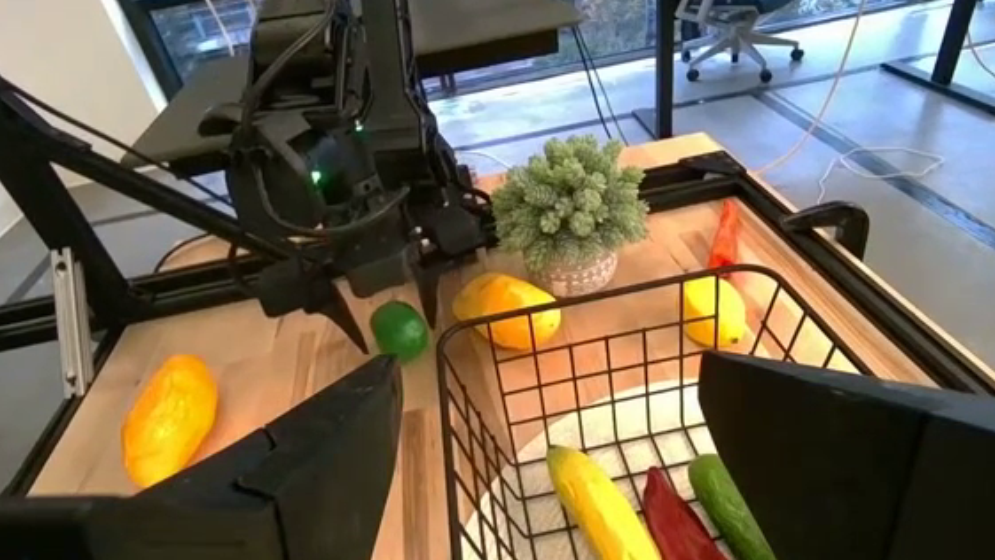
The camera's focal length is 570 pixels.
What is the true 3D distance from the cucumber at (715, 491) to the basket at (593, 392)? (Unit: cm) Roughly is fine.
roughly 13 centimeters

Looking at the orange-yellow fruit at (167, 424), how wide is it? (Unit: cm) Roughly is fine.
I'd put it at 6 centimeters.

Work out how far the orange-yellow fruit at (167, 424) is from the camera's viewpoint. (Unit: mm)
About 447 millimeters.

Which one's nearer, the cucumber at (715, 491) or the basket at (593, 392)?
The cucumber is nearer the lens.

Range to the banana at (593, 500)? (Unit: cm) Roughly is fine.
Maybe 35 centimeters.

